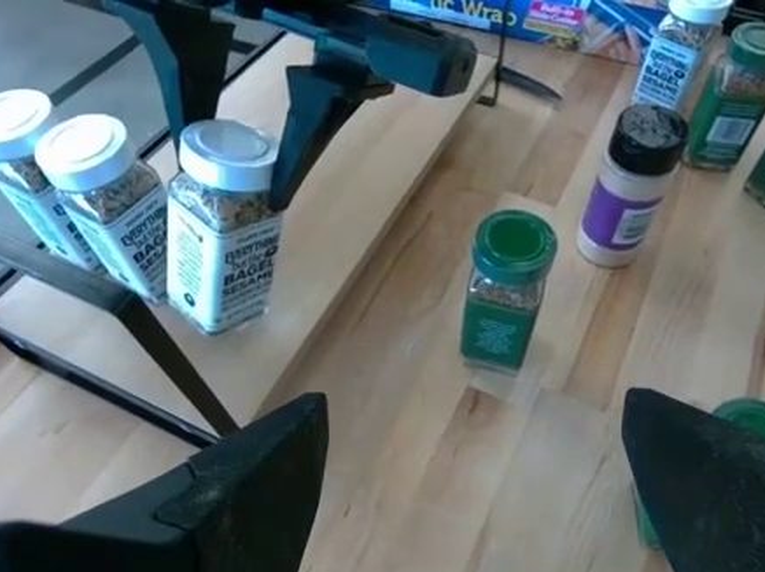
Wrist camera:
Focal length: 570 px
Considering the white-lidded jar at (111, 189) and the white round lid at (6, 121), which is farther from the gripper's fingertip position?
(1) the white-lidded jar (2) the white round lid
(2) the white round lid
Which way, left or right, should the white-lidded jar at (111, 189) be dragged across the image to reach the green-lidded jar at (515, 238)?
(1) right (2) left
(1) right
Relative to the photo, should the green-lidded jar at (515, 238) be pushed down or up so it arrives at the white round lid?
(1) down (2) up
(2) up
